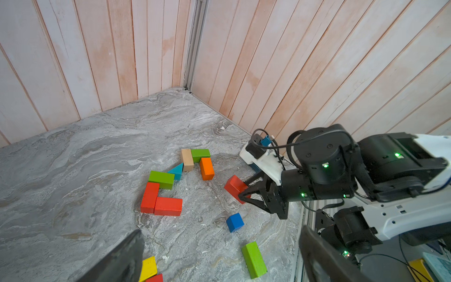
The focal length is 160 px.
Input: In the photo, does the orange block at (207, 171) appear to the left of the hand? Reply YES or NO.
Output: YES
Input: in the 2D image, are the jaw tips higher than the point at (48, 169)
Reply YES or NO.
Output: NO.
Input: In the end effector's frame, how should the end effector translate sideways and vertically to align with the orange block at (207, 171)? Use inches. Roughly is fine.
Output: The in-plane displacement from the gripper axis to the orange block at (207, 171) amounts to 2 inches to the left and 7 inches down.
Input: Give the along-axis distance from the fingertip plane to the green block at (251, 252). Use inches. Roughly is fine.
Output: Measured along the approach axis, the fingertips are short of the green block at (251, 252) by 6 inches.
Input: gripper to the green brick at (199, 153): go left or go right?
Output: Horizontally, the green brick at (199, 153) is offset from the gripper to the left.
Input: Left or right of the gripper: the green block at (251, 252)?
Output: For alignment with the green block at (251, 252), the direction of travel is right.
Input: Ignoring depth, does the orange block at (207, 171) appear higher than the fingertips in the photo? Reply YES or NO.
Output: YES.
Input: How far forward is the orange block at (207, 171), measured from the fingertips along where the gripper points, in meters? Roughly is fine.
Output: The along-axis distance from the fingertips to the orange block at (207, 171) works out to 0.32 meters.
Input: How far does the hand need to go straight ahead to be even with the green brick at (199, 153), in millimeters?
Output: The along-axis distance from the fingertips to the green brick at (199, 153) works out to 373 millimeters.
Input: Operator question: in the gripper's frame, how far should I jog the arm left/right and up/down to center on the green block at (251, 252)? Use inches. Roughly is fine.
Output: The in-plane displacement from the gripper axis to the green block at (251, 252) amounts to 3 inches to the right and 11 inches down.
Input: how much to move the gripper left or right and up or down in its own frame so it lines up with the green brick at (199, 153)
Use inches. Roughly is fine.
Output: In the gripper frame, pointing the fingers straight at the green brick at (199, 153) calls for a shift of 3 inches to the left and 6 inches down.
